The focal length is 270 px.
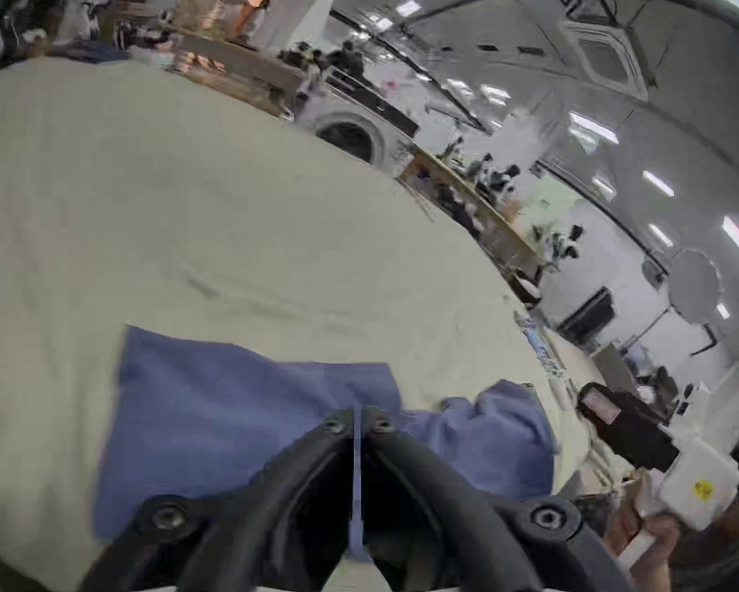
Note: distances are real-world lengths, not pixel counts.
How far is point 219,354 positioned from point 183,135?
1.343 feet

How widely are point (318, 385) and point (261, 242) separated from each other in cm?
17.9

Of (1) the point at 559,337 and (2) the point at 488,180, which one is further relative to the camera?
(2) the point at 488,180

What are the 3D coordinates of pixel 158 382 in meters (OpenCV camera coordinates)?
(-0.132, 0.056, 0.130)

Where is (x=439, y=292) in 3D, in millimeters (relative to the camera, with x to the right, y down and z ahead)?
(136, -6, 508)

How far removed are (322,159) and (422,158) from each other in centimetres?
95.9

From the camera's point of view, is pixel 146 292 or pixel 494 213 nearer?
pixel 146 292

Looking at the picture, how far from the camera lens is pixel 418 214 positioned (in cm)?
83.4

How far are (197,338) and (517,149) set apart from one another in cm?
734.9

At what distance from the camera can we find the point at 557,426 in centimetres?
47.0

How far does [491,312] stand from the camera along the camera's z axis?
645mm

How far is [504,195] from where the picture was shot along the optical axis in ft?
12.775

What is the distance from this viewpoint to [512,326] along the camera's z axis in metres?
0.693

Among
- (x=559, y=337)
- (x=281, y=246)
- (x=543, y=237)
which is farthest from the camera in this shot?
(x=543, y=237)

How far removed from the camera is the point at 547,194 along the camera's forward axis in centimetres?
432.4

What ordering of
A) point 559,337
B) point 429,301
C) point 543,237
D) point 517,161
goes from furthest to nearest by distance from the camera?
point 517,161
point 543,237
point 559,337
point 429,301

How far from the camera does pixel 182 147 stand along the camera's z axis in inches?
12.05

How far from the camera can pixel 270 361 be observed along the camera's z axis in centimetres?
19.3

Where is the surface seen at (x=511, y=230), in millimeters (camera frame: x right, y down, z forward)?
(1101, -497, 1866)

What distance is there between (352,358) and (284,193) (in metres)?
0.291

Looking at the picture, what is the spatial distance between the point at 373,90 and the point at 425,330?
1320mm

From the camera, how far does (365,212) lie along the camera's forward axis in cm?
56.2

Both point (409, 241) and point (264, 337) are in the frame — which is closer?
point (264, 337)
